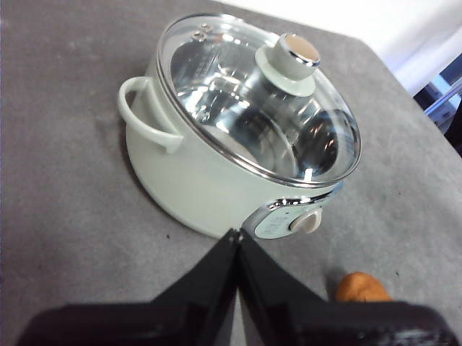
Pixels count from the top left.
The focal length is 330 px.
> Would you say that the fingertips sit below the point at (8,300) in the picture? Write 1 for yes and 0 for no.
0
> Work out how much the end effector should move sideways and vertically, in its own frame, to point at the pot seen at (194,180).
left: 0.038 meters; down: 0.038 meters
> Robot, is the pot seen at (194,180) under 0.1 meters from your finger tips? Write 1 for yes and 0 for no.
0
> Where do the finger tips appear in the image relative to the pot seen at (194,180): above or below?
below
